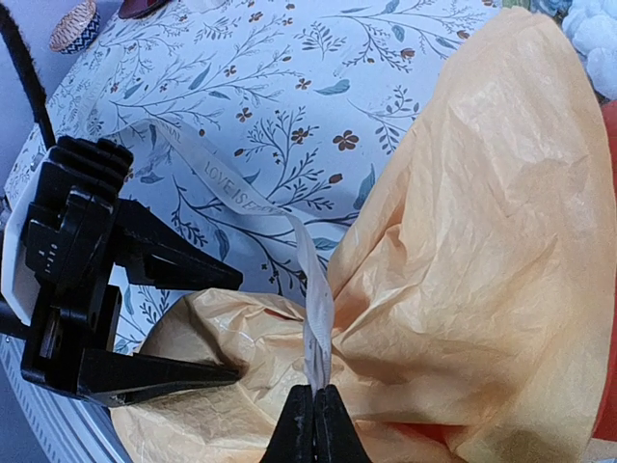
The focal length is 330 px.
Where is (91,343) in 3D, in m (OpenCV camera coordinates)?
(-0.111, 0.058, 0.134)

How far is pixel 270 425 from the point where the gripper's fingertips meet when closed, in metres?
0.064

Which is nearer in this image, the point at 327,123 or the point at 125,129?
the point at 327,123

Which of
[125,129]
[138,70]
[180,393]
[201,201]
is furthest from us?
[138,70]

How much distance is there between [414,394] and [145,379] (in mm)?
116

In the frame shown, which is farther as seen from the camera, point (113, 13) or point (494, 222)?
point (113, 13)

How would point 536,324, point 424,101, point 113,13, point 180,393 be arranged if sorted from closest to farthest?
point 536,324
point 180,393
point 424,101
point 113,13

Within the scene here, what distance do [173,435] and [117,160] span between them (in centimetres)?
13.9

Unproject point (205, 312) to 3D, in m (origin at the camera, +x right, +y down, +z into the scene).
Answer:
(-0.052, 0.041, 0.153)

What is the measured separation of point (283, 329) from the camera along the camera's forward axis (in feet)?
0.466

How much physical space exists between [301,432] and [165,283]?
0.151m

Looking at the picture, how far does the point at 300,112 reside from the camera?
0.240m

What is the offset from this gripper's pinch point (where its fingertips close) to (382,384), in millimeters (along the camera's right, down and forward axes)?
(30, 14, 35)

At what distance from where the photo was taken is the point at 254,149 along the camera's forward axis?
0.243m

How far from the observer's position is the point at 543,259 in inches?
3.79

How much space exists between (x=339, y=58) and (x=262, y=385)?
24.1cm

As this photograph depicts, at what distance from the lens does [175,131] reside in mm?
278

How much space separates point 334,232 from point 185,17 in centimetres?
35.4

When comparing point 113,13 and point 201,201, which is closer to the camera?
point 201,201

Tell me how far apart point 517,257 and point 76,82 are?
602 millimetres

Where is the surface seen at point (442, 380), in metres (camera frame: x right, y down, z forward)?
(0.054, 0.061, 0.116)

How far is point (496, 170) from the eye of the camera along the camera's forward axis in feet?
0.353

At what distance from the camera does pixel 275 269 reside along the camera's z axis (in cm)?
21.2

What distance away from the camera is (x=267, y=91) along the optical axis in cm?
25.6

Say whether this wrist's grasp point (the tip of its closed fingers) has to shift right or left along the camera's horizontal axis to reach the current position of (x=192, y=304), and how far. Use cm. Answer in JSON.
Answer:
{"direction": "left", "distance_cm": 6.1}

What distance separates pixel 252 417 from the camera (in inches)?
5.53

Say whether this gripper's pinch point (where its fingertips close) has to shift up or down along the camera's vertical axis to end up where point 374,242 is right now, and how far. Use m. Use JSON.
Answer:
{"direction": "up", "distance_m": 0.047}
